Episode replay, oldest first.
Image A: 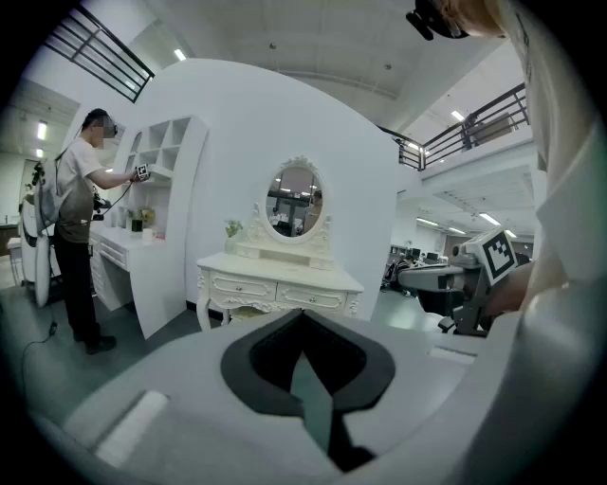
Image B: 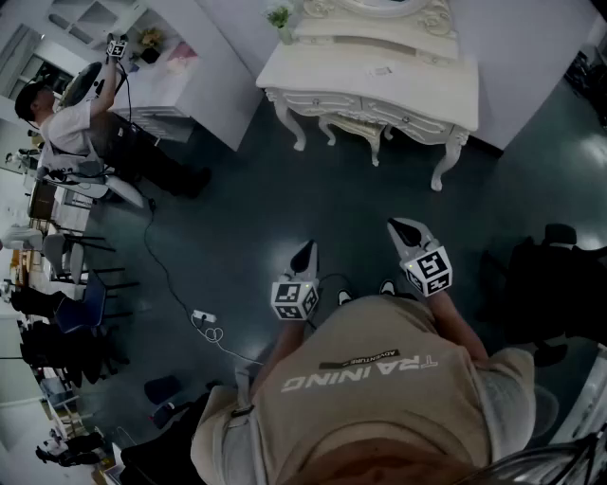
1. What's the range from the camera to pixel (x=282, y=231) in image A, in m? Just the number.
1.21
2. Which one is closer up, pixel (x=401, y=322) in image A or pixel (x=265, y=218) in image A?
pixel (x=265, y=218) in image A
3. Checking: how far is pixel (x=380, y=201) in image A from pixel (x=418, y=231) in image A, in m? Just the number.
4.10
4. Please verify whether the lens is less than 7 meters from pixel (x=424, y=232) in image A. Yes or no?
yes
